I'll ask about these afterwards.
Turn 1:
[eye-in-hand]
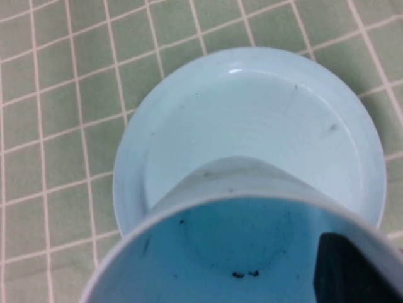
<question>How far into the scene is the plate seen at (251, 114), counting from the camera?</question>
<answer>292 mm</answer>
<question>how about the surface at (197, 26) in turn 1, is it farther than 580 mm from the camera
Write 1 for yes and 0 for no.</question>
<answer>0</answer>
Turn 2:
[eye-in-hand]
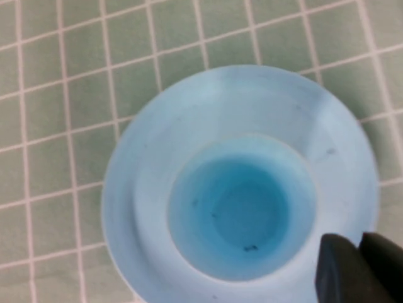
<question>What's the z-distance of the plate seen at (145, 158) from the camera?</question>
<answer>304 mm</answer>
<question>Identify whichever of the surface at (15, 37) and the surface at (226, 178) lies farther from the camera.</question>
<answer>the surface at (15, 37)</answer>
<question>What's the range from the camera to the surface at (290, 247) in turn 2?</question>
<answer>275 mm</answer>
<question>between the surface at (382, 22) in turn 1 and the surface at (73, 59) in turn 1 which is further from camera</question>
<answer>the surface at (73, 59) in turn 1</answer>
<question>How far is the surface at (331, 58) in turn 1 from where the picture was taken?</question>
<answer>293 mm</answer>
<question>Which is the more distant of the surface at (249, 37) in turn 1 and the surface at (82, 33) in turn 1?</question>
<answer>the surface at (82, 33) in turn 1</answer>
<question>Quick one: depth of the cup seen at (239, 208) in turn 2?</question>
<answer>290 mm</answer>
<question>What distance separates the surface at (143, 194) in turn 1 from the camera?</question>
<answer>294 mm</answer>
